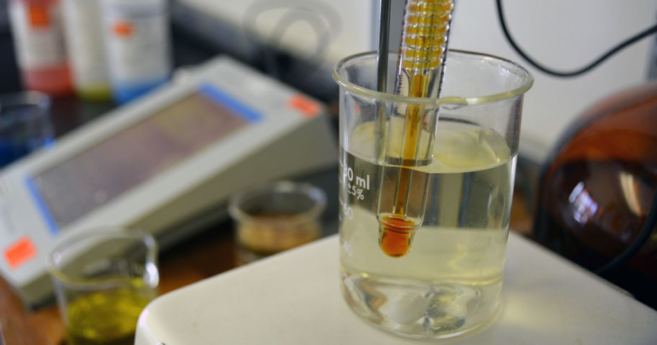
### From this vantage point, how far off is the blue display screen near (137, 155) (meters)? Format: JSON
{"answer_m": 0.459}

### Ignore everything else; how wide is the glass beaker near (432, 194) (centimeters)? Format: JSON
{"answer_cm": 4.6}

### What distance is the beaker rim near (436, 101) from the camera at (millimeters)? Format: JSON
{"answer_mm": 249}

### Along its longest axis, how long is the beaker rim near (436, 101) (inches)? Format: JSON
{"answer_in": 2.0}

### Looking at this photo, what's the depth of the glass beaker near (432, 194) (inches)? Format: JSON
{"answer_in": 10.4}

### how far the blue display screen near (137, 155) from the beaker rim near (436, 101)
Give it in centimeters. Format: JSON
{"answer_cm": 23.9}

